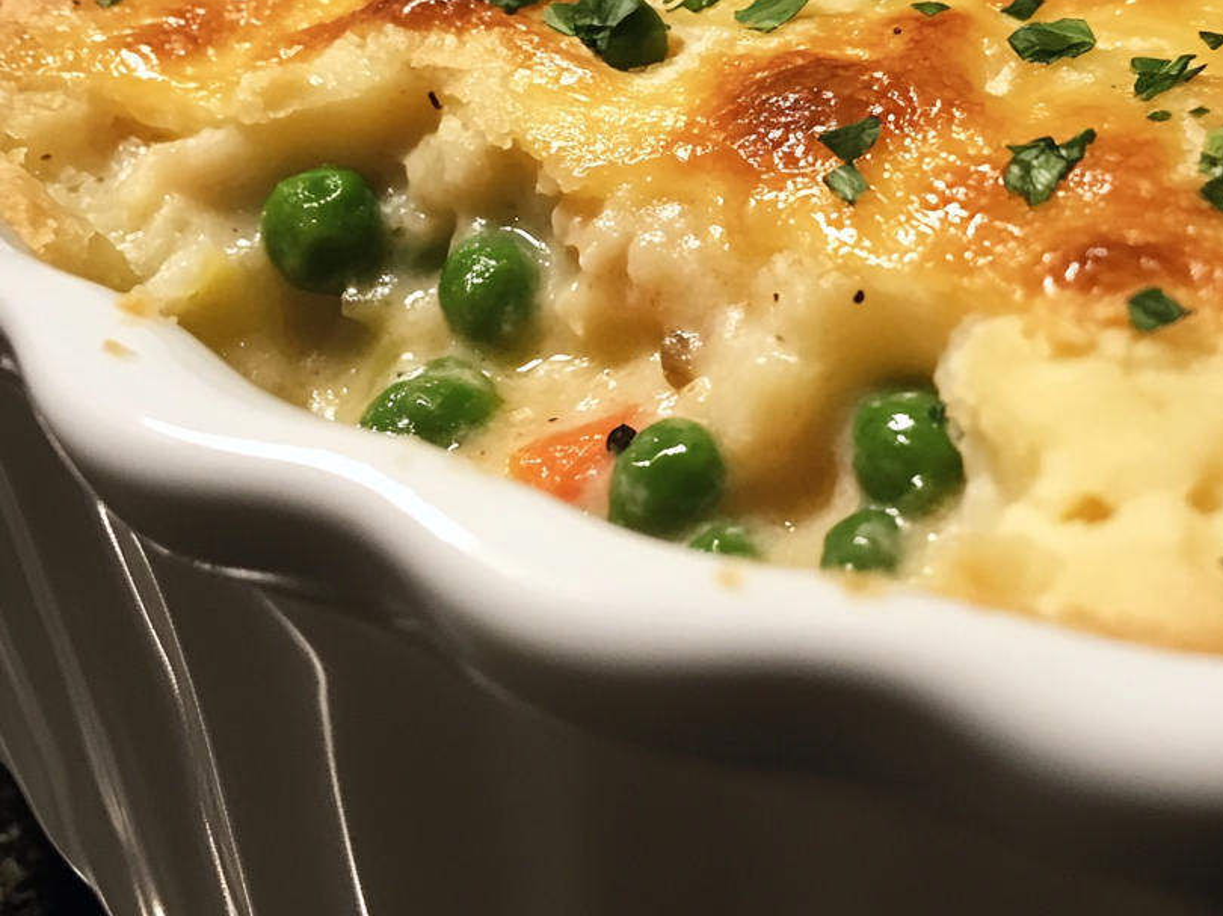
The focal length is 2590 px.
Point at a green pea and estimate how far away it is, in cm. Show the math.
Pixel: (435, 403)
Edge pixels: (361, 418), (499, 390)
Span in the image = √((499 − 361)² + (418 − 390)²) = 141 px
Real span ≈ 1.0 cm
Distance from the camera = focal length × real span ÷ span in the image = 2590 × 1.0 ÷ 141 = 18.4 cm
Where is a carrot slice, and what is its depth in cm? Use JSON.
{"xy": [565, 459], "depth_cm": 18.2}
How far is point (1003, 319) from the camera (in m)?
0.172
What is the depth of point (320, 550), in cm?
15.8
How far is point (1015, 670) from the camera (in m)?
0.146
